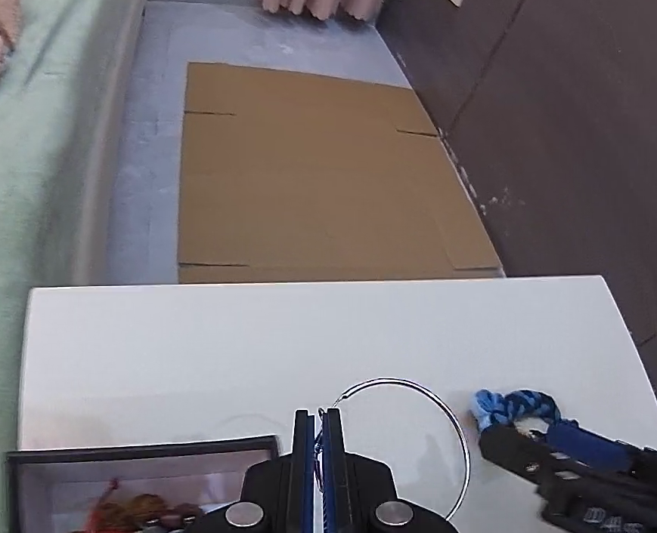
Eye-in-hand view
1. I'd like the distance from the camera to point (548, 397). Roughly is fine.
27 cm.
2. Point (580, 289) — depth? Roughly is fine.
36 cm.
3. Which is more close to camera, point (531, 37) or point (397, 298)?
Point (397, 298).
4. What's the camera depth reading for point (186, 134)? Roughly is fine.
100 cm.
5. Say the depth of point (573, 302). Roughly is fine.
35 cm.
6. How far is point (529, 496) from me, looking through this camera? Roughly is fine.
24 cm.
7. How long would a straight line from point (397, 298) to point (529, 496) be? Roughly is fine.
15 cm.
